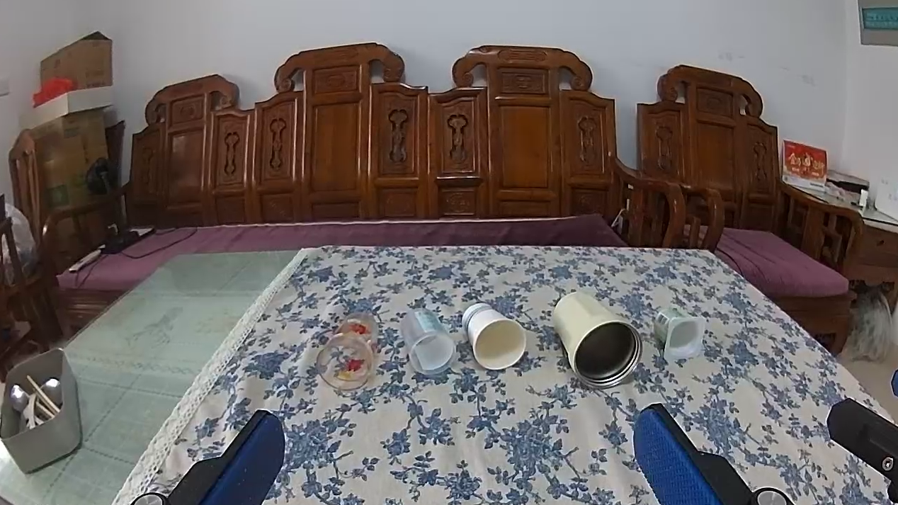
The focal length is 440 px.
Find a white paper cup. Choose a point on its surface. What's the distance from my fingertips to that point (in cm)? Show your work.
Where the fingertips would meet: pixel (459, 402), depth ~ 13.1 cm
White paper cup: pixel (498, 339), depth ~ 55.2 cm
Ahead = object depth - fingertip depth = 55.2 - 13.1 = 42.1 cm
Right of the fingertips ~ 4.9 cm
Down from the fingertips ~ 3.0 cm
Total distance = sqrt(ahead**2 + right**2 + down**2) = sqrt(42.1**2 + 4.9**2 + 3.0**2) = 42.5 cm
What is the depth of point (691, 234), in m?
1.13
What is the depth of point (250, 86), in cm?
153.8
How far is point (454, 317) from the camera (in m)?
0.68
